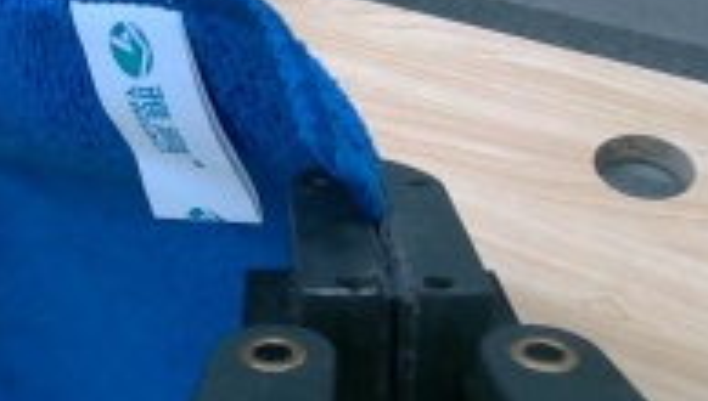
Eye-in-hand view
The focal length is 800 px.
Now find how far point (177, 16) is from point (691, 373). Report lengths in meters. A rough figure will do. It comes to 0.29 meters.
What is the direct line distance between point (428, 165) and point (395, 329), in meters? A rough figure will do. About 0.35 meters apart.
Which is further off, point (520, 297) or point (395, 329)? I'd go with point (520, 297).
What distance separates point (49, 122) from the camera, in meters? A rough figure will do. 0.14 meters, roughly.
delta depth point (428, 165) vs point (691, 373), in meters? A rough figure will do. By about 0.09 meters.
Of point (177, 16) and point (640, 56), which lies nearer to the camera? Point (177, 16), by the look of it.
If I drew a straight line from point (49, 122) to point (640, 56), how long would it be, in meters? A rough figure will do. Estimated: 1.44 meters.
